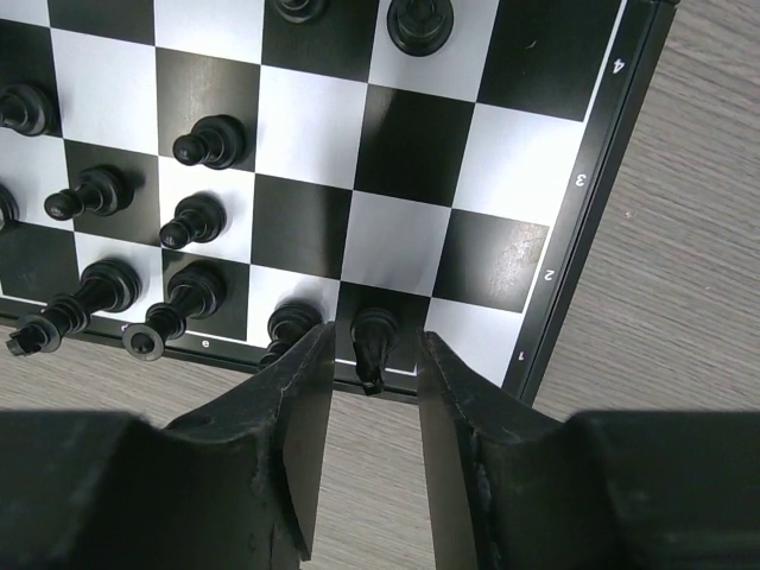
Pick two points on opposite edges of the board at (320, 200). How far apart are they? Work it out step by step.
Actual span ≈ 19.4 cm
Opposite edges: (16, 200), (605, 200)
Span in the image = 605 − 16 = 589 px
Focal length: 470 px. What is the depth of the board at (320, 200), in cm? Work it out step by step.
Distance from the camera = focal length × actual span / span in the image = 470 × 19.4 / 589 = 15.5 cm
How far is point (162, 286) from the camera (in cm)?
16.6
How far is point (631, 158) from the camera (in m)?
0.15
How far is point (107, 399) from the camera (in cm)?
21.2
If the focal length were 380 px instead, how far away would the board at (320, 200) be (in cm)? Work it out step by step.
Distance from the camera = focal length × actual span / span in the image = 380 × 19.4 / 589 = 12.5 cm
